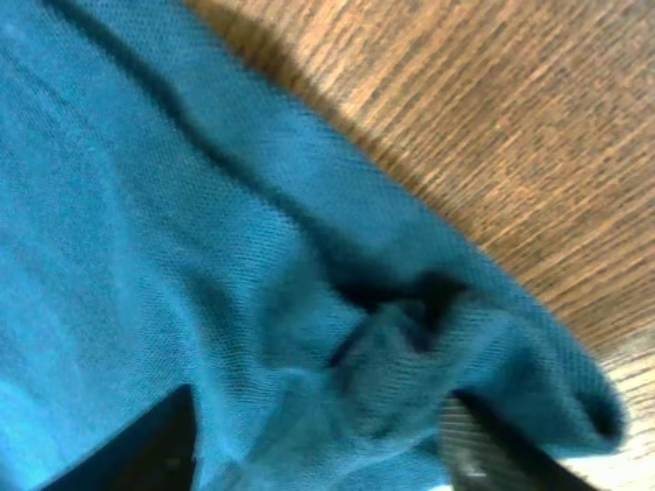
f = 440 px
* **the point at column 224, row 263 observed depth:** 9.1 cm.
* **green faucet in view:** No.
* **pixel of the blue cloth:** column 101, row 246
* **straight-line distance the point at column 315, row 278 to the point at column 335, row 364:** 1.9 cm.
